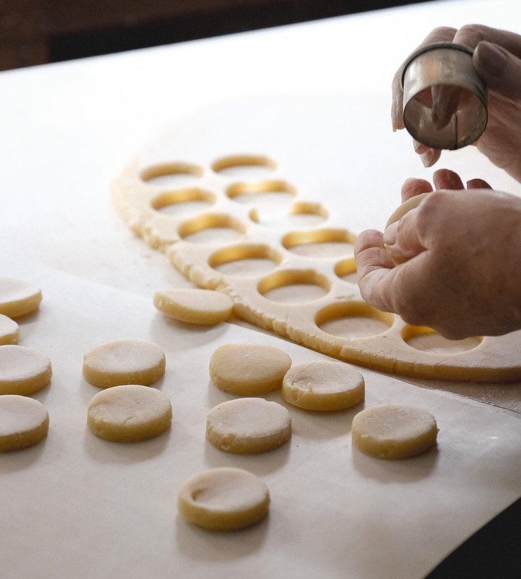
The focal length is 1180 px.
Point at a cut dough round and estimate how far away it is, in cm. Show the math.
Pixel: (223, 499)
Edges: (177, 500), (269, 498)
Span in pixels = sqrt((269 - 177)^2 + (500 - 498)^2) = 92 px
Actual span ≈ 4.8 cm
Distance from the camera = focal length * actual span / span in pixels = 1180 * 4.8 / 92 = 61.6 cm
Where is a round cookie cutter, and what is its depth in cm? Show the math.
Pixel: (444, 96)
Edges: (435, 44), (452, 148)
Span in pixels = sqrt((452 - 435)^2 + (148 - 44)^2) = 105 px
Actual span ≈ 6.1 cm
Distance from the camera = focal length * actual span / span in pixels = 1180 * 6.1 / 105 = 68.6 cm
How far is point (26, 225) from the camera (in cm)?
96.2
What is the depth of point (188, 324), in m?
0.811
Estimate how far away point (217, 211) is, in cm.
95.5
